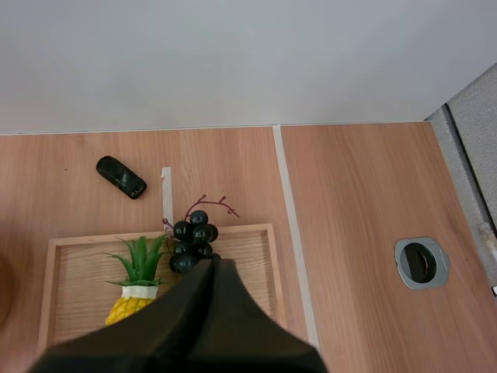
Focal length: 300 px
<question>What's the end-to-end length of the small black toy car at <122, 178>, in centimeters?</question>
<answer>roughly 6.9 cm</answer>
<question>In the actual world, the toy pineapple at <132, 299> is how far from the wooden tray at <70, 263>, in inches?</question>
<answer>roughly 4.2 in</answer>
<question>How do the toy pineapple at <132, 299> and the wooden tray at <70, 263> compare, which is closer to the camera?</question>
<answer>the toy pineapple</answer>
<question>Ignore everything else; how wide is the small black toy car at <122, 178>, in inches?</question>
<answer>roughly 1.1 in</answer>
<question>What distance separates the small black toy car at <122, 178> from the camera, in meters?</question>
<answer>roughly 0.378 m</answer>
